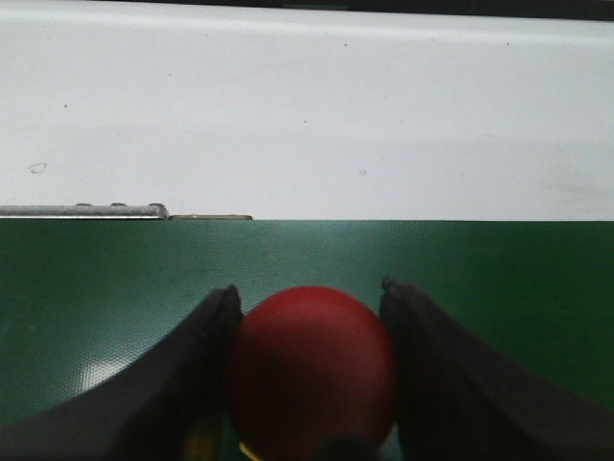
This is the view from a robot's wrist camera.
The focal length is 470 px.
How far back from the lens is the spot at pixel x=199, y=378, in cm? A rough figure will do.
About 9 centimetres.
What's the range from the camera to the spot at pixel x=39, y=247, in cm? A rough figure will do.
The camera is 18 centimetres from the spot at pixel x=39, y=247.
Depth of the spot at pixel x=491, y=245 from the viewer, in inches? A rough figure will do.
Its depth is about 7 inches.
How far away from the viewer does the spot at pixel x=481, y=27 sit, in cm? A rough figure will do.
The camera is 32 centimetres from the spot at pixel x=481, y=27.
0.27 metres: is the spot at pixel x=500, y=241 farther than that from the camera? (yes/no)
no
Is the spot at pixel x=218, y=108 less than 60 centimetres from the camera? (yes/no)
yes
